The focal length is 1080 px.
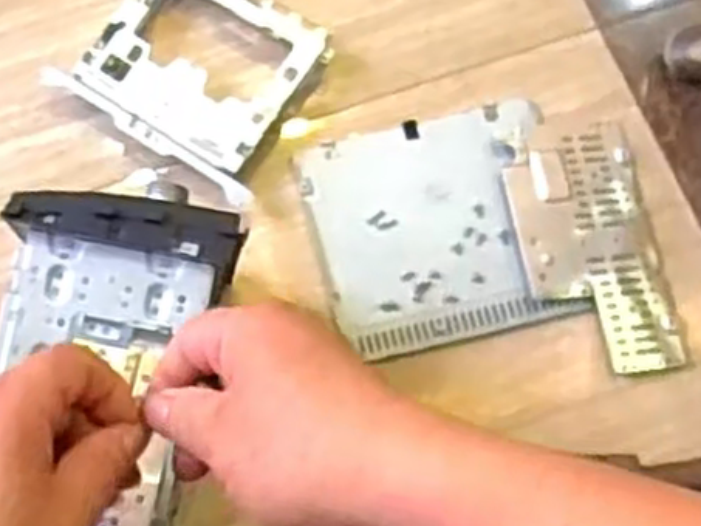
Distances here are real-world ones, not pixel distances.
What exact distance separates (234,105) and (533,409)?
0.29 m

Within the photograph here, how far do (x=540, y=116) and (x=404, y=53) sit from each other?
107 mm

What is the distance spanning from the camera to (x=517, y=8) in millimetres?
814

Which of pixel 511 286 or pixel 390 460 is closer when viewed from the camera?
pixel 390 460

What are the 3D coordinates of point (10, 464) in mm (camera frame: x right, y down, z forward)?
(-114, 68, 358)

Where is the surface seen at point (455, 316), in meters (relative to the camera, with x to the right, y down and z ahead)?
(0.069, 0.035, 0.755)

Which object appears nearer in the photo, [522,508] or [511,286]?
[522,508]

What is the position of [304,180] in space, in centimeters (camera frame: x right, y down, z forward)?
(-3.4, -5.9, 77.1)

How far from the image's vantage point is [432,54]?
31.43 inches

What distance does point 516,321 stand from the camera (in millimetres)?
759

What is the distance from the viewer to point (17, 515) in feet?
1.17

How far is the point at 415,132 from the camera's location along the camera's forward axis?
78.6 cm

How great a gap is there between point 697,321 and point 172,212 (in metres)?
0.41

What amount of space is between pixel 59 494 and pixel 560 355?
455mm

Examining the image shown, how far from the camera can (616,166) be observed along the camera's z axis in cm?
79.1

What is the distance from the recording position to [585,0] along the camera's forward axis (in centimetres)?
82.8

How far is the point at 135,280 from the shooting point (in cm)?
54.5

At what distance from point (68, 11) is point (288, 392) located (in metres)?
0.53

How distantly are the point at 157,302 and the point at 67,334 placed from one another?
4.8cm

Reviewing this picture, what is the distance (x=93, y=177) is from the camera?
74.7 cm
